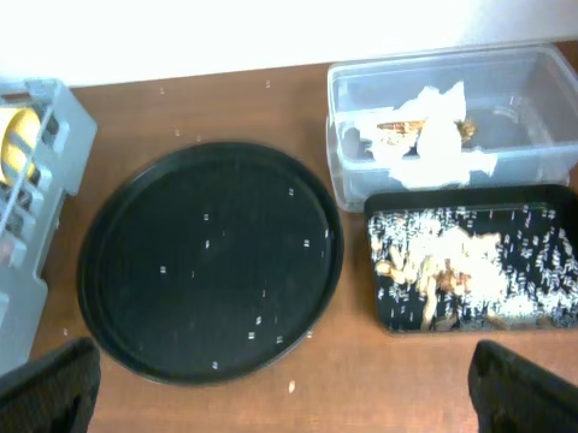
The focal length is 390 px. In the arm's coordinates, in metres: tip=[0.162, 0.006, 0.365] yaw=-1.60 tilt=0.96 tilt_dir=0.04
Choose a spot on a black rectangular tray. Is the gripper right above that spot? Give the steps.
Black rectangular tray: at (399, 312)
Spot straight below the gripper: (317, 424)
Offset right in the image: about 0.103 m
Offset up in the image: about 0.121 m
Image right, in the arm's axes = (cos(yaw), sin(yaw)) = (cos(-1.60), sin(-1.60)) = (-0.029, -1.000)
Image up, in the arm's axes = (-sin(yaw), cos(yaw)) = (1.000, -0.029)
Move = offset right * image right + offset up * image up = 0.103 * (-0.029, -1.000) + 0.121 * (1.000, -0.029) = (0.118, -0.107) m
Target = tip + move = (0.162, 0.006) + (0.118, -0.107) = (0.280, -0.101) m
Distance to move = sqrt(0.118^2 + (-0.107)^2) = 0.159 m
Lined up (within 0.02 m)? 0.159 >= 0.02, so no
